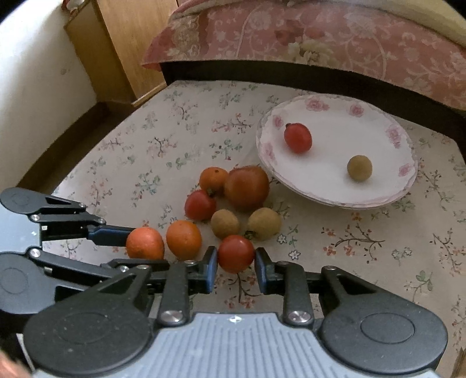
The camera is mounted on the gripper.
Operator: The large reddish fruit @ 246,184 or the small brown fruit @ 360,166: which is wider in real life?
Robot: The large reddish fruit
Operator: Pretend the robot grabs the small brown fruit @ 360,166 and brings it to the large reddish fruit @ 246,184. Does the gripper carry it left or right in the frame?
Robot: Left
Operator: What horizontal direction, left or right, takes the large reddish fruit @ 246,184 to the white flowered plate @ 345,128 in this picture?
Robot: Right
